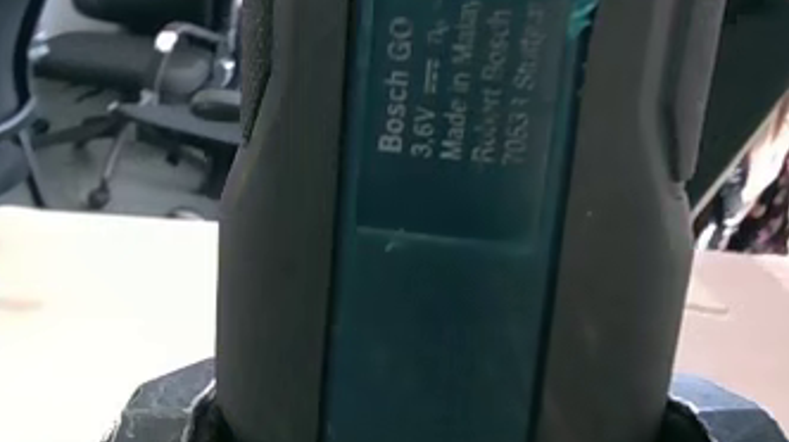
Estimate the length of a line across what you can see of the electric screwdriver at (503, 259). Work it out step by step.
True size ≈ 3.5 cm
Endpoints: (222, 239), (687, 273)
Size in pixels = √((687 - 222)² + (273 - 239)²) = 466 px
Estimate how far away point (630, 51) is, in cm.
6.1
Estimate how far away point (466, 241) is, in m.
0.062
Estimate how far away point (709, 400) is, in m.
0.078
